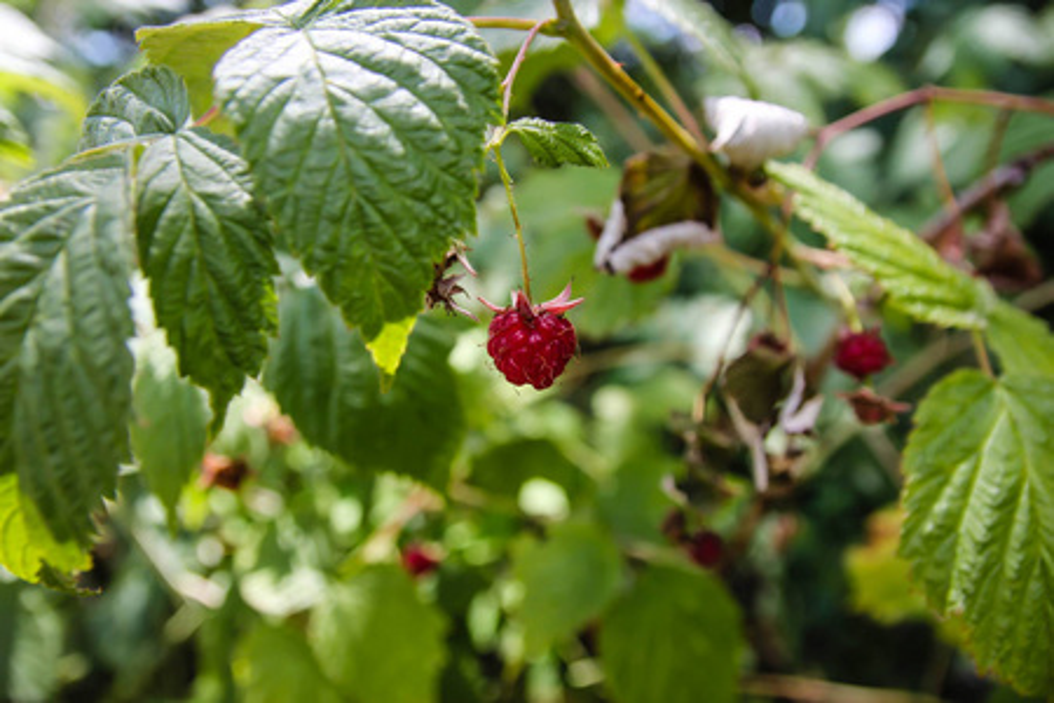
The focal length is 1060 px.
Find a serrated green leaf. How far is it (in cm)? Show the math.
Location: (195, 230)
Edges: (141, 71), (240, 390)
Apparent span = sqrt((240 - 141)^2 + (390 - 71)^2) = 334 px
Physical span: about 5.2 cm
Depth = focal length * physical span / apparent span = 1060 * 5.2 / 334 = 16.5 cm
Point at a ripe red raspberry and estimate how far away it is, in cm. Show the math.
Location: (532, 338)
Edges: (509, 380), (567, 284)
Apparent span = sqrt((567 - 509)^2 + (380 - 284)^2) = 112 px
Physical span: about 1.9 cm
Depth = focal length * physical span / apparent span = 1060 * 1.9 / 112 = 18.0 cm
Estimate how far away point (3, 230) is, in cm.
16.4
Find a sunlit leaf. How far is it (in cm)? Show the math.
Location: (565, 582)
Edges: (525, 650), (598, 528)
Apparent span = sqrt((598 - 525)^2 + (650 - 528)^2) = 142 px
Physical span: about 4.5 cm
Depth = focal length * physical span / apparent span = 1060 * 4.5 / 142 = 33.6 cm
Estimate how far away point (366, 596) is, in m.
0.327
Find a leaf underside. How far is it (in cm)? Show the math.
Location: (888, 251)
Edges: (769, 165), (984, 324)
Apparent span = sqrt((984 - 769)^2 + (324 - 165)^2) = 267 px
Physical span: about 5.9 cm
Depth = focal length * physical span / apparent span = 1060 * 5.9 / 267 = 23.4 cm
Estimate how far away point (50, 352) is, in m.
0.160
